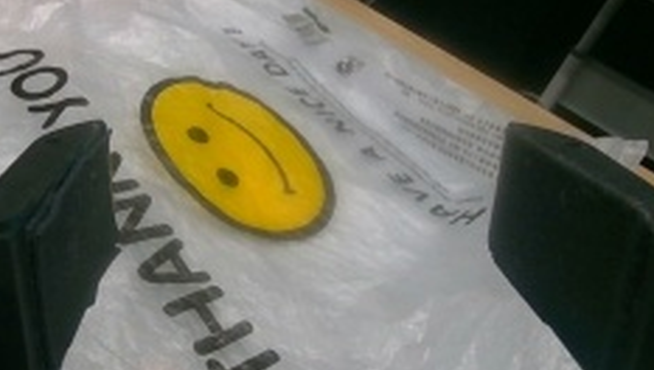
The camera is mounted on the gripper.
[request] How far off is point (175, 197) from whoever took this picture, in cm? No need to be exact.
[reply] Its depth is about 27 cm.
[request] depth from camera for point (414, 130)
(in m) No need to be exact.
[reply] Point (414, 130) sits about 0.40 m away.
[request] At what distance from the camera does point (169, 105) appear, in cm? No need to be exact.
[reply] 32 cm, roughly.
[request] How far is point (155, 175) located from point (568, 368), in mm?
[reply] They're about 202 mm apart.
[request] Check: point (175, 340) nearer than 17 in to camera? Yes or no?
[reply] yes
